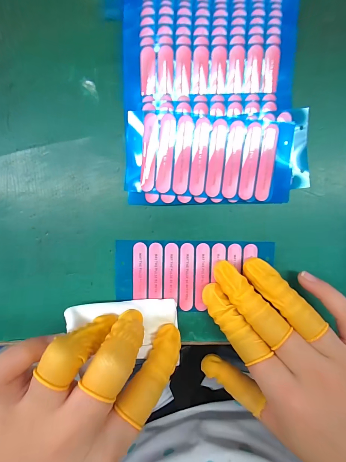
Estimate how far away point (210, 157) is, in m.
0.167
